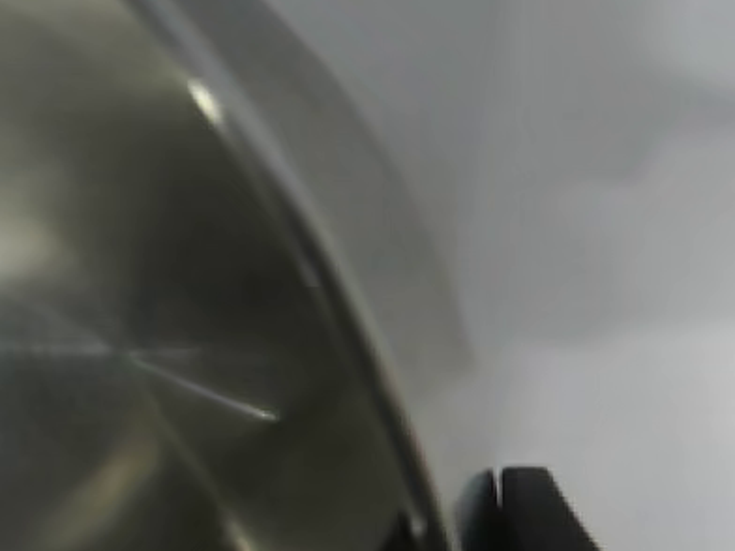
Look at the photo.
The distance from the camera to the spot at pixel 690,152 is 17.7 cm.
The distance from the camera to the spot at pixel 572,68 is 18.4 cm.
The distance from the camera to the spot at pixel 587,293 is 19.1 cm.
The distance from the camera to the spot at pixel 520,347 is 20.0 cm.
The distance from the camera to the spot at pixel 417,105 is 19.9 cm.
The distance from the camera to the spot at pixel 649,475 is 19.3 cm.
